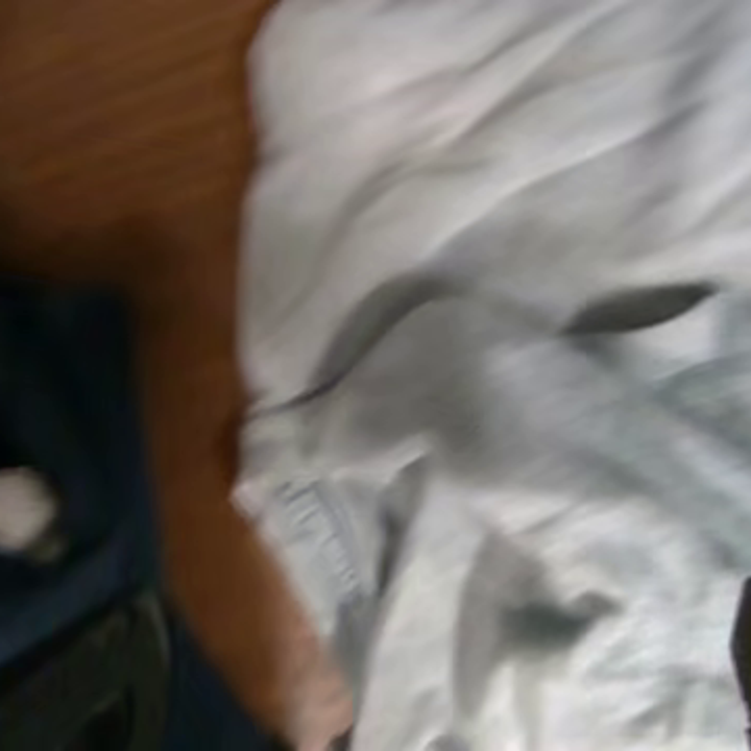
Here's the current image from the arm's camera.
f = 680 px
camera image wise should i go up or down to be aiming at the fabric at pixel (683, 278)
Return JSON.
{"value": "up"}
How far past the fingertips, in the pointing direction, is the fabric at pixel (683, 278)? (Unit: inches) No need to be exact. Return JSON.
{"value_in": 4}
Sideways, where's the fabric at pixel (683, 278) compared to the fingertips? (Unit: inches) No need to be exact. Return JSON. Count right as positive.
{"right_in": 2}
